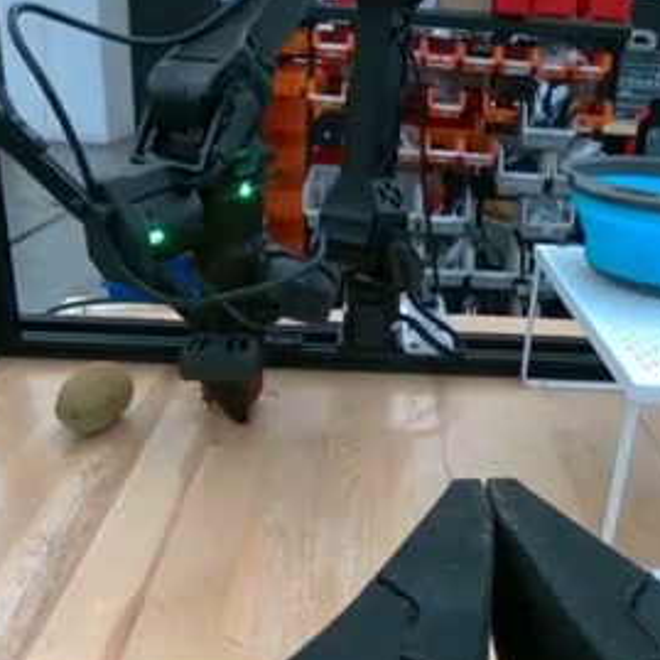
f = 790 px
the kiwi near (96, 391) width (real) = 6.4cm.
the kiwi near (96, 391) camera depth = 62.5cm.
